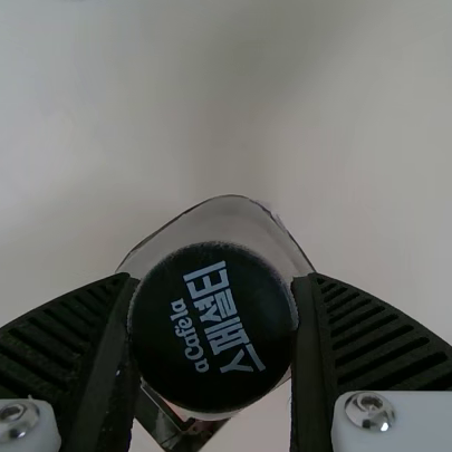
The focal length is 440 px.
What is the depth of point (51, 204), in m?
0.298
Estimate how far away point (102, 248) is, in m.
0.297
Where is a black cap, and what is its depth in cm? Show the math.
Position in the image: (212, 310)
Edge pixels: (196, 411), (225, 243)
Apparent size = √((225 − 196)² + (411 − 243)²) = 170 px
Physical size ≈ 4.1 cm
Distance = focal length × physical size ÷ apparent size = 440 × 4.1 ÷ 170 = 10.6 cm
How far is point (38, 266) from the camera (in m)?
0.290
